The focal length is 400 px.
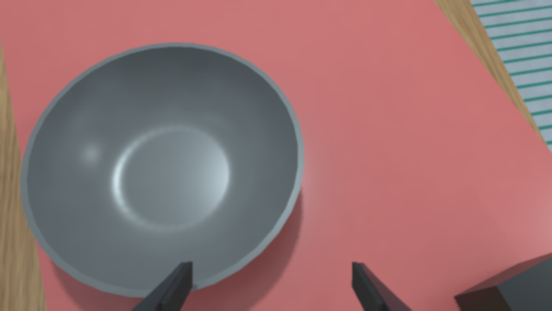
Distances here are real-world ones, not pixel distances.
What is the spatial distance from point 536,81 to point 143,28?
60.65 inches

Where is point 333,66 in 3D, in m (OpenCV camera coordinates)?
(0.037, -0.057, 0.261)

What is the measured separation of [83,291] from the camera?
19.8 cm

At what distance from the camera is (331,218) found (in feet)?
0.714

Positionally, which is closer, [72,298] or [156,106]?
[72,298]

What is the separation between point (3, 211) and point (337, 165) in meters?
0.182

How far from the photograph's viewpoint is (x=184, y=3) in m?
0.281

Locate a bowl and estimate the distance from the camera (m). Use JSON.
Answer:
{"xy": [161, 168], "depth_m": 0.223}

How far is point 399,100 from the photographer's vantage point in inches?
9.90

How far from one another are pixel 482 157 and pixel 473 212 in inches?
1.39

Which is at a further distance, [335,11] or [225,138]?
[335,11]

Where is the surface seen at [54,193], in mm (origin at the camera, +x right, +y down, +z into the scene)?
(-107, 18, 196)

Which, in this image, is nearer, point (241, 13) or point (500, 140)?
point (500, 140)

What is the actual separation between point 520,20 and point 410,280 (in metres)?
1.697

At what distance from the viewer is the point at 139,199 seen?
0.215 m

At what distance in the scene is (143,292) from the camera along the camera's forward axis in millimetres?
166

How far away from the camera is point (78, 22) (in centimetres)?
27.0

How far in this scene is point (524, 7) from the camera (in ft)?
5.159
